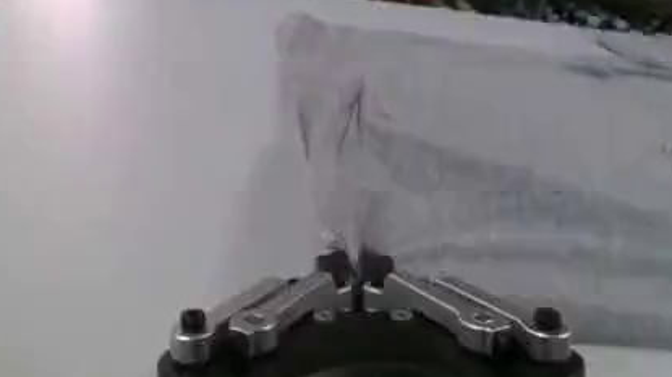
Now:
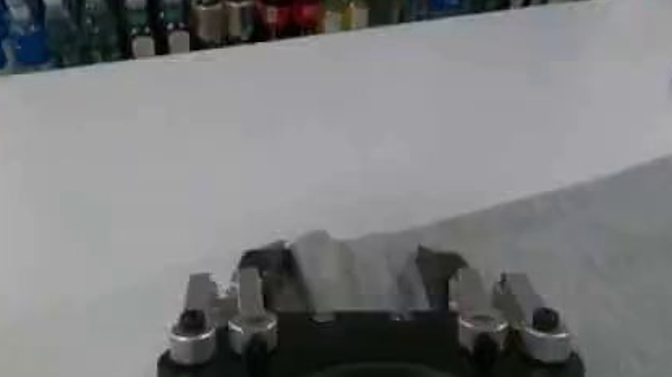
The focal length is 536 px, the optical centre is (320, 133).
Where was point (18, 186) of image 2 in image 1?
[158, 17]
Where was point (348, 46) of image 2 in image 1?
[395, 11]
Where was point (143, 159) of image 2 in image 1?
[230, 24]
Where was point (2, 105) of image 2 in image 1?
out of view
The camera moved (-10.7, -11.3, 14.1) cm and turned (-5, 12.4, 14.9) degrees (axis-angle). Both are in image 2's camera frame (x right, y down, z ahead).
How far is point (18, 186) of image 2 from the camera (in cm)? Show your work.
Match in image 1: (158, 17)
Lens distortion: small
With the camera's turn undone = (158, 17) rotated by (5, -12.4, -14.9) degrees = (-19, 21)
Parallax in y = 21 - 186 = -165 px
Pixels from centre = 21 - 133 = -112 px
Depth = (focal length * move down - pixels from centre * move ahead) / parallax = (536 * (-11.3) - (-112) * 14.1) / (-165) = (-6056.8 - (-1579.2)) / (-165) = -4477.6 / (-165) = 27.1 cm
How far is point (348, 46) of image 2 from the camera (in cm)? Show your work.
Match in image 1: (395, 11)
Lens distortion: small
With the camera's turn undone = (395, 11) rotated by (5, -12.4, -14.9) degrees = (239, -39)
Parallax in x = 239 - 348 = -109 px
Pixels from centre = 239 - 320 = -81 px
Depth = (focal length * move right - pixels from centre * move ahead) / parallax = (536 * (-10.7) - (-81) * 14.1) / (-109) = (-5735.2 - (-1142.1)) / (-109) = -4593.1 / (-109) = 42.1 cm
